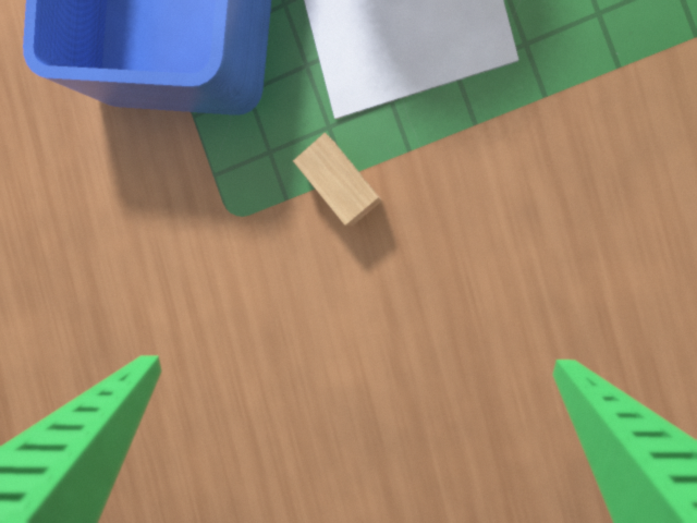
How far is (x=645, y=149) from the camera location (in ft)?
0.775

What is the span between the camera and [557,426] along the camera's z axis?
0.816 ft

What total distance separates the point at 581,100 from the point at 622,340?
0.397ft

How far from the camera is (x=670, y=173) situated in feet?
0.770

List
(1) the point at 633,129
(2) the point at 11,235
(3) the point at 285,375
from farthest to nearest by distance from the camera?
(2) the point at 11,235 > (3) the point at 285,375 > (1) the point at 633,129

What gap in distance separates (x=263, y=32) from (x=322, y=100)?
4.8 cm

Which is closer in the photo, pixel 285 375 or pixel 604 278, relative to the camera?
pixel 604 278

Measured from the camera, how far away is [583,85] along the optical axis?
0.240 metres

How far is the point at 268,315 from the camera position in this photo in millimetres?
275

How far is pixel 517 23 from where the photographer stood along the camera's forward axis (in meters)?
0.244

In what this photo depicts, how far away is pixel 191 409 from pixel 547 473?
0.200 meters

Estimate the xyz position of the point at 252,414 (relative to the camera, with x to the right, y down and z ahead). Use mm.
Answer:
(-56, 88, 279)

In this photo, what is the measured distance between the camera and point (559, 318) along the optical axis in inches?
9.71

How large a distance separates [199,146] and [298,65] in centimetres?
7.2

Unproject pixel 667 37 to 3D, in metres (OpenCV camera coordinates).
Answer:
(0.153, -0.107, 0.232)

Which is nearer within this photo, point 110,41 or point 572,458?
point 572,458

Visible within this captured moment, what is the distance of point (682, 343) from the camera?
0.237 m

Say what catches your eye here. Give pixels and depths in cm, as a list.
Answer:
- tile (405, 46): 25.2 cm
- block (338, 180): 24.4 cm
